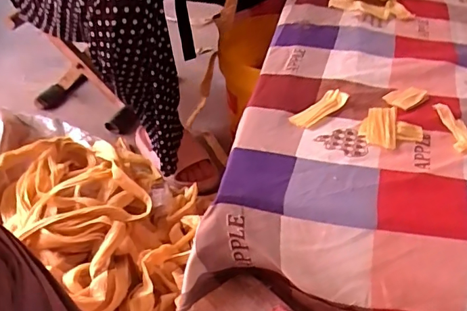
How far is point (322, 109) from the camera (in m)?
0.484
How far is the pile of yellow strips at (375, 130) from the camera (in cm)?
46.2
